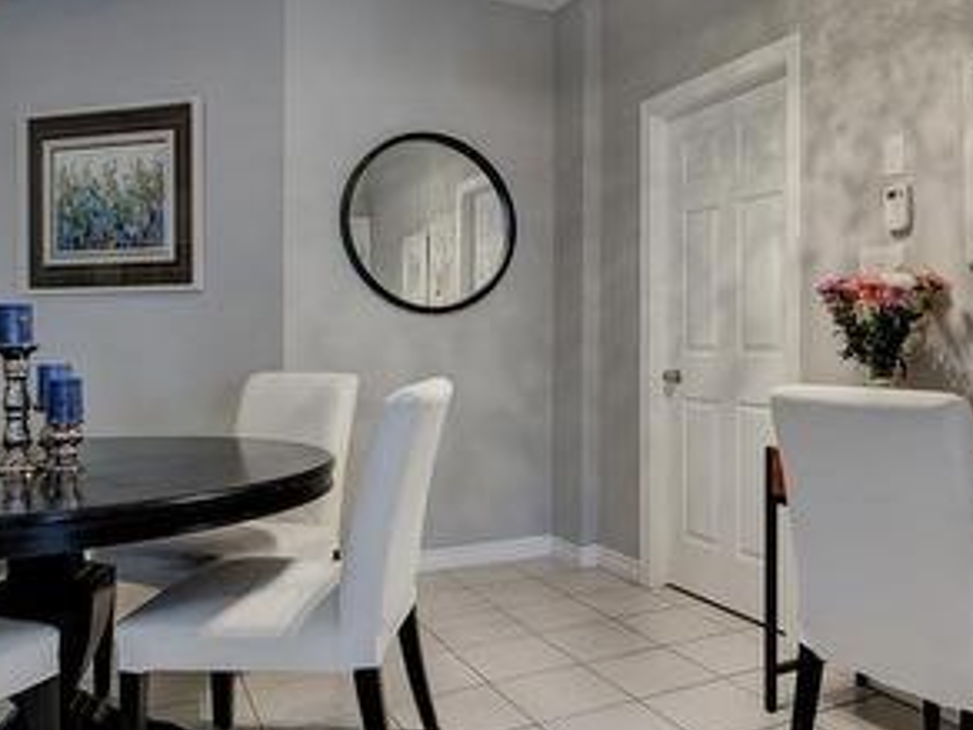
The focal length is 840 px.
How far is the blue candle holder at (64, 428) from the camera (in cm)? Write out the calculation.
Opposite edges: (65, 370), (62, 473)
Actual span ~ 24.3 cm
Apparent span = sqrt((65 - 62)**2 + (473 - 370)**2) = 103 px
Depth = focal length * actual span / apparent span = 840 * 24.3 / 103 = 198.2 cm
